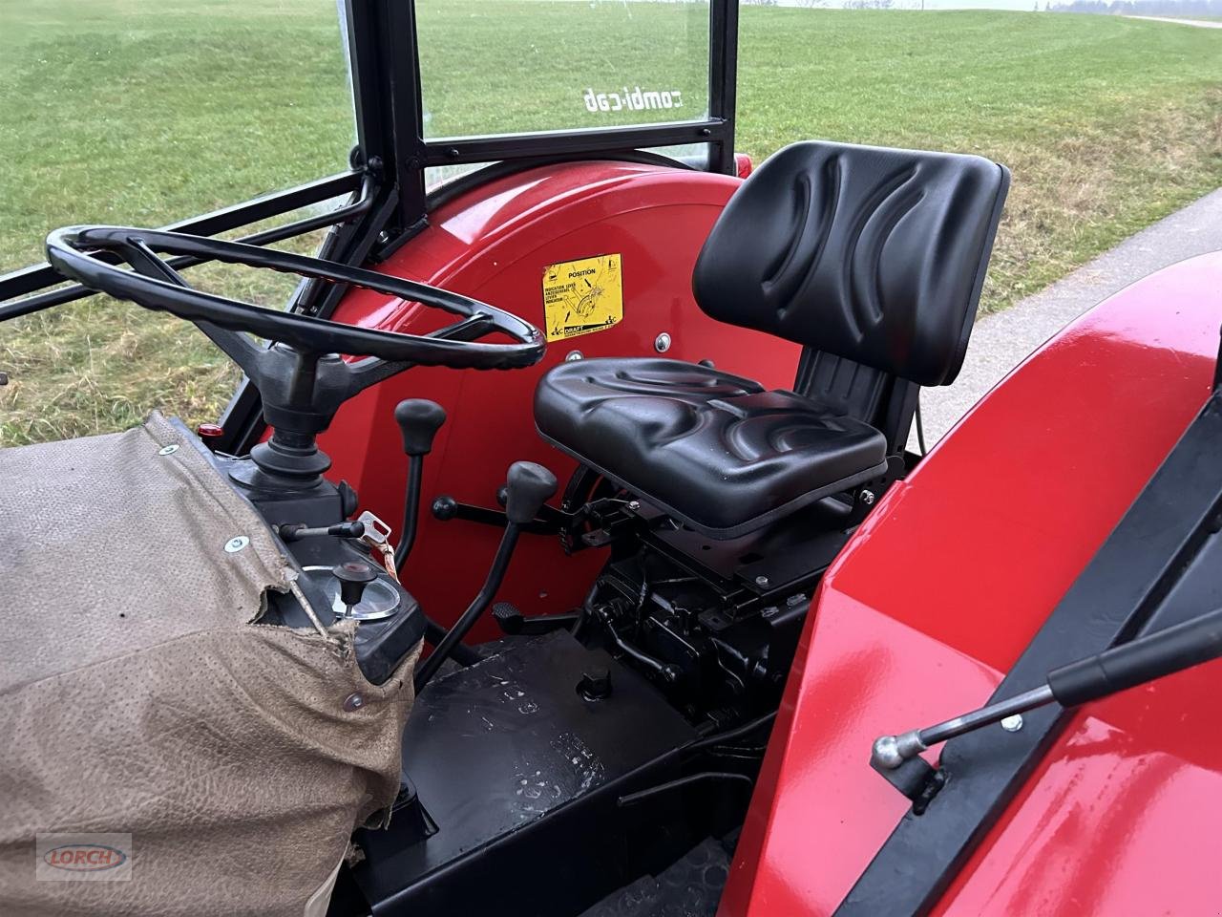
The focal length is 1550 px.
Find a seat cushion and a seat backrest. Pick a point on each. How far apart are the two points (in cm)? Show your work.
Seat cushion: at (704, 439), depth ≈ 184.2 cm
Seat backrest: at (858, 254), depth ≈ 202.5 cm
Offset across the image ≈ 32.3 cm
Depth offset = 202.5 − 184.2 = 18.3 cm
Total distance = √(offset across the image² + depth offset²) = √(32.3² + 18.3²) = 37.1 cm
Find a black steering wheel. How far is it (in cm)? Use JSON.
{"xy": [296, 336], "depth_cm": 137.5}
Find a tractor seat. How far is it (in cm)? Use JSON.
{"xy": [816, 293], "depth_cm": 207.4}
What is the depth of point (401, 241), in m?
2.018
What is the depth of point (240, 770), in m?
1.290
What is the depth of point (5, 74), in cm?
175.2
